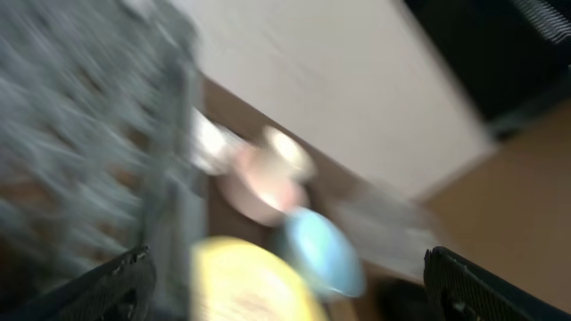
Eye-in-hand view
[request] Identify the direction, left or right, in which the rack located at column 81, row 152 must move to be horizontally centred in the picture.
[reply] Right
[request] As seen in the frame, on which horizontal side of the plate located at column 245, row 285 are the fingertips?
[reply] Right
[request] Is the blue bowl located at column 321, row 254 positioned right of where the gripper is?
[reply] Yes
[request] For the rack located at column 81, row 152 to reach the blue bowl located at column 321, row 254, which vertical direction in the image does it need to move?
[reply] Down
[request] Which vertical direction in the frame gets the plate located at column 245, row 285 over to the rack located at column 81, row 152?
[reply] Up
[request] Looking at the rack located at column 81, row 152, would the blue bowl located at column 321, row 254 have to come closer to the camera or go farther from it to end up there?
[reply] Closer
